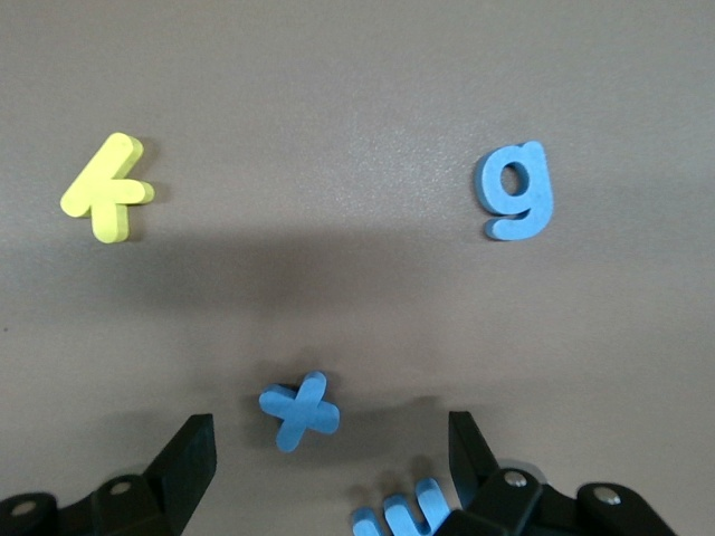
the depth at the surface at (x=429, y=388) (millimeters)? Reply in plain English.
The depth is 162 millimeters.
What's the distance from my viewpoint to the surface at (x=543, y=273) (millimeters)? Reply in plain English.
Somewhere near 159 millimeters.
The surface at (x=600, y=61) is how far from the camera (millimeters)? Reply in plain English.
It's roughly 151 millimeters from the lens.
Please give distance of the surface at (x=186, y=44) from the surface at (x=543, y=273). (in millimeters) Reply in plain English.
149 millimeters or so.
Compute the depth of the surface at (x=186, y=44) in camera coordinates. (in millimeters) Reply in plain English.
145 millimeters from the camera.
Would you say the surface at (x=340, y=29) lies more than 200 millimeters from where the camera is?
No
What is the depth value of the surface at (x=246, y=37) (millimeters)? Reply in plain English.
Estimated at 146 millimeters.
